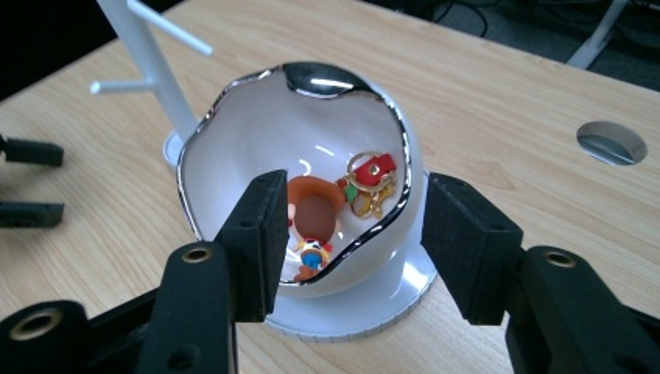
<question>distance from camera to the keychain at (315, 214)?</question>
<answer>19.8 centimetres</answer>
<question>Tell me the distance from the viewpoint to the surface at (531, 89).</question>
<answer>32.2 centimetres</answer>
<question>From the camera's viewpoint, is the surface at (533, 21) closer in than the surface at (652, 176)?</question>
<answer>no</answer>
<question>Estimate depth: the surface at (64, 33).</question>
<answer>59.4 centimetres</answer>
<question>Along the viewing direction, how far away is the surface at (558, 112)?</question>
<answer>30.2 centimetres</answer>
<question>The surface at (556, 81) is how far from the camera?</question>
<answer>32.6 centimetres</answer>
